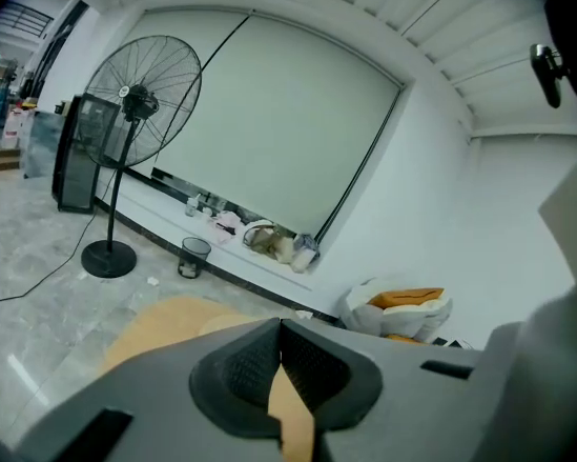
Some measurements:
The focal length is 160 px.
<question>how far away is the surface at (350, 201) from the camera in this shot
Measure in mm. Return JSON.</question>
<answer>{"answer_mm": 1346}</answer>
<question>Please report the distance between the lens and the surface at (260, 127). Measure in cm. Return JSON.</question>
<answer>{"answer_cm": 121}</answer>
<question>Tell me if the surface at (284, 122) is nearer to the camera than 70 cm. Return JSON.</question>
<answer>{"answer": false}</answer>
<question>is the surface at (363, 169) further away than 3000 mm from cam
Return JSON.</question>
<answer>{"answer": false}</answer>
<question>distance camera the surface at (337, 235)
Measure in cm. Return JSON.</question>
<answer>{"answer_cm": 128}</answer>
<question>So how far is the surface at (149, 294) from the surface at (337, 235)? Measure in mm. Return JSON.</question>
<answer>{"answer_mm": 1434}</answer>
